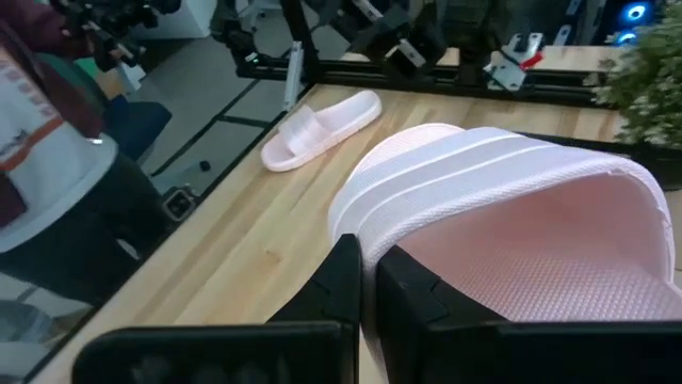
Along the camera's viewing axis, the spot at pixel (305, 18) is 72.3 cm out.
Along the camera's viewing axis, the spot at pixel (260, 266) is 50.9 cm out.
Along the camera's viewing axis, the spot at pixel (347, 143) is 64.6 cm out.
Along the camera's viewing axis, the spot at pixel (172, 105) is 293.3 cm out.
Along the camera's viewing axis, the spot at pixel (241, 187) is 64.3 cm out.
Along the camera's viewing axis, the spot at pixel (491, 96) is 62.1 cm out.
